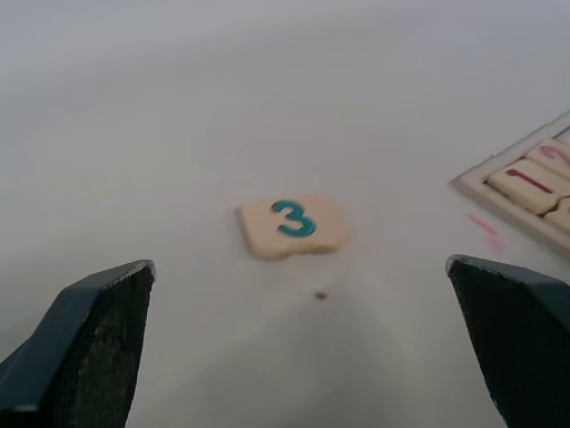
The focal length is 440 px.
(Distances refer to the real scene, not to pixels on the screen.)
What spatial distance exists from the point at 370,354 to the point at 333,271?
0.106 ft

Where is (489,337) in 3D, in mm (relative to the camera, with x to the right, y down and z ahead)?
(40, 24, 87)

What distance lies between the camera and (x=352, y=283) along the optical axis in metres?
0.148

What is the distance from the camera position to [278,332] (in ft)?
0.423

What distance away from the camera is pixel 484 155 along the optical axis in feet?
0.755

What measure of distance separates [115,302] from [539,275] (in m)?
0.078

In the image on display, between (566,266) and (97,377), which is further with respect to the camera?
(566,266)

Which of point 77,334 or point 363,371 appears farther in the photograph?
point 363,371

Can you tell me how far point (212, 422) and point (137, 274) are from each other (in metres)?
0.043

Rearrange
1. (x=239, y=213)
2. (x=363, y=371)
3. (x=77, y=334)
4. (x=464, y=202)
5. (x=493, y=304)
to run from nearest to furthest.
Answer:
1. (x=77, y=334)
2. (x=493, y=304)
3. (x=363, y=371)
4. (x=239, y=213)
5. (x=464, y=202)

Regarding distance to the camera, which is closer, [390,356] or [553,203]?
[390,356]

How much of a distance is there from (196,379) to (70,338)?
5.7cm

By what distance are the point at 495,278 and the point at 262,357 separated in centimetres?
6.5

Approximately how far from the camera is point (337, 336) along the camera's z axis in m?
0.132

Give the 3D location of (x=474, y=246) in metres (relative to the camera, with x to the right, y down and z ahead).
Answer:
(0.074, 0.013, 0.174)

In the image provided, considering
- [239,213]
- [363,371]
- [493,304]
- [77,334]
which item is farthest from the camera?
[239,213]

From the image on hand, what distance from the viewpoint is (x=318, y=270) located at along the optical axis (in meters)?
0.150

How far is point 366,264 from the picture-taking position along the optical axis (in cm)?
15.6

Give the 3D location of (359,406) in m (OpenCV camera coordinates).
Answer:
(0.020, 0.051, 0.116)

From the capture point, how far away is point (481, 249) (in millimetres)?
174

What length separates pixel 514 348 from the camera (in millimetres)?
79

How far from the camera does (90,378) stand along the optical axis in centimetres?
6.5

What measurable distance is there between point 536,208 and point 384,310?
9.8cm
